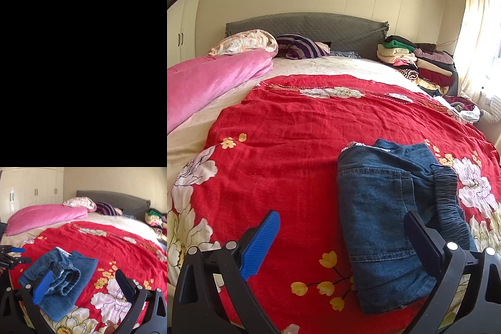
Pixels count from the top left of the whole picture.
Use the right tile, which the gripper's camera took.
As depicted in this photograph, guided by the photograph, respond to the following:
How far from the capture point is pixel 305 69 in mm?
774

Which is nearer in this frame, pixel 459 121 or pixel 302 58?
pixel 459 121

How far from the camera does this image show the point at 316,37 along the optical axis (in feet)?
4.741

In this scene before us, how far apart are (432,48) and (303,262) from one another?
2222 millimetres

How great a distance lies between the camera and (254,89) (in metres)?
0.414

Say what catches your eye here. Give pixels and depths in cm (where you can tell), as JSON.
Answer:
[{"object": "pink quilt", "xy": [194, 85]}, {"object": "red flowered bedspread", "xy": [292, 154], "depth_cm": 24.0}, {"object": "grey headboard", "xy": [305, 28]}, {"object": "elastic waistband", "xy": [448, 200], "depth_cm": 14.3}]

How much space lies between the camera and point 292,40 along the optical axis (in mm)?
1118

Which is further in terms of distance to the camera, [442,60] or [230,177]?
[442,60]

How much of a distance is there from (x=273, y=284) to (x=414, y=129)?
0.412 meters

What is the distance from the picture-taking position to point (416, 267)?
0.358 feet

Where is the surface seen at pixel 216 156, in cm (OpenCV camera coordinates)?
(-18.4, -1.8, 19.8)

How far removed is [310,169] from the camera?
222 millimetres

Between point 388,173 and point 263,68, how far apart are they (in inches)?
33.42

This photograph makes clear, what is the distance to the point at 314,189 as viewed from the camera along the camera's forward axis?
0.199 meters

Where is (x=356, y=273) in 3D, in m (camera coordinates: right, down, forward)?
(0.019, 0.096, 0.117)

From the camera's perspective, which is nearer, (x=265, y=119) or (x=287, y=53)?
(x=265, y=119)

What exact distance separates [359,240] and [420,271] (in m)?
0.069

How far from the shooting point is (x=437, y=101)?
2.049ft
